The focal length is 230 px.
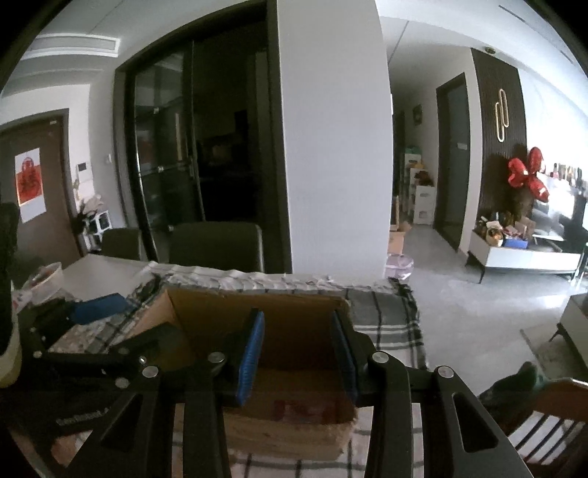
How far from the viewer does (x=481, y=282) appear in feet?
5.168

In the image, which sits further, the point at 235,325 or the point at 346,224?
the point at 346,224

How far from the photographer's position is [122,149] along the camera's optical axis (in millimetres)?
1369

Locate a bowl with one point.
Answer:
(44, 279)

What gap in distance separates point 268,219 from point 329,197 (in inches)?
18.70

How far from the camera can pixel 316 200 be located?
1.240 meters

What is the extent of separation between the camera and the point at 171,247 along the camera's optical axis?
71.1 centimetres

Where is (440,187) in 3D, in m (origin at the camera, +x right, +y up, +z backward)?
(1.997, 0.921, -2.613)

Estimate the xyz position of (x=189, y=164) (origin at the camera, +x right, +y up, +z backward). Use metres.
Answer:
(-0.763, 0.626, -1.390)

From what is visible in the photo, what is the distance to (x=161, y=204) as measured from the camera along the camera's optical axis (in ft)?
5.294

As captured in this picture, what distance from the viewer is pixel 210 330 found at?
0.916 ft

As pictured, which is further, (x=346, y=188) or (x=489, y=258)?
(x=489, y=258)

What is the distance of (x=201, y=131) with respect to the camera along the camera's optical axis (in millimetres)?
1312

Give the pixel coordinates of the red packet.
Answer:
[305, 405]

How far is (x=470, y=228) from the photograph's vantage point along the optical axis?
1.818 m

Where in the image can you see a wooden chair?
(551,416)

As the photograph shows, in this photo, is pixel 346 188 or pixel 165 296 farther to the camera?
pixel 346 188

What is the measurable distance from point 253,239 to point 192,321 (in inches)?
15.37

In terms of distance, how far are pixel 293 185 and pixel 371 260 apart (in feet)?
2.101

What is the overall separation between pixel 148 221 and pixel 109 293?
4.710 feet
